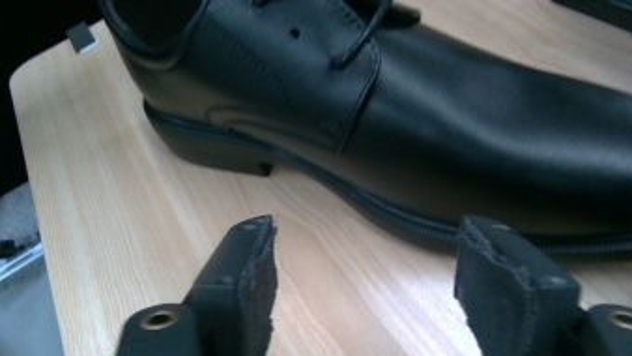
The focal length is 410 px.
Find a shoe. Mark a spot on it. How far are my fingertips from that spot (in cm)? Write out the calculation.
Where the fingertips would meet: at (365, 248), depth ≈ 11.2 cm
Shoe: at (318, 87), depth ≈ 16.1 cm
Forward = object depth - fingertip depth = 16.1 - 11.2 = 4.9 cm
Right of the fingertips ≈ -1.5 cm
Down from the fingertips ≈ -6.1 cm
Distance = √(forward² + right² + down²) = √(4.9² + (-1.5)² + (-6.1)²) = 8.0 cm
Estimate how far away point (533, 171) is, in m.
0.147
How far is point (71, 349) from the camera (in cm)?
20.5
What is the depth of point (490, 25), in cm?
26.3
